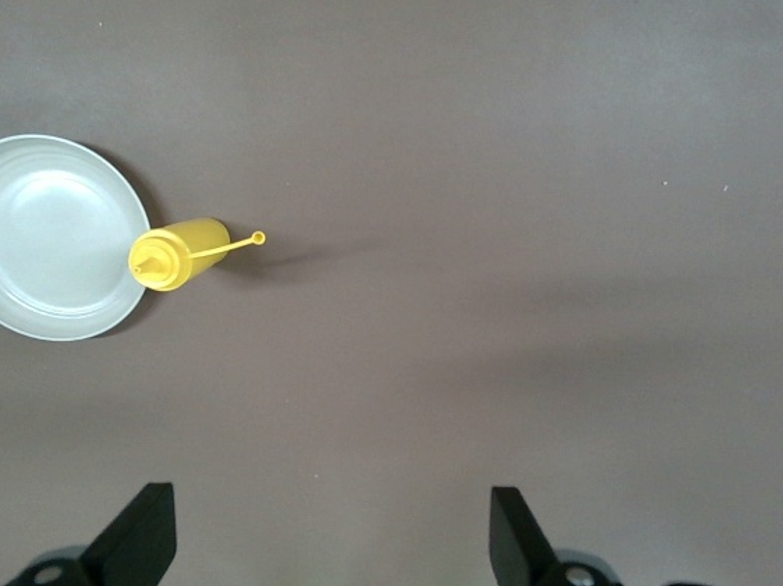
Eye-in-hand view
Query: Is the yellow squeeze bottle right of the gripper or left of it?
Result: left
Query: depth from camera for the yellow squeeze bottle
Measure in millimeters. Digits only.
Result: 397
Query: To aim at the yellow squeeze bottle, must I shift up or down in what my camera sees?
Result: up
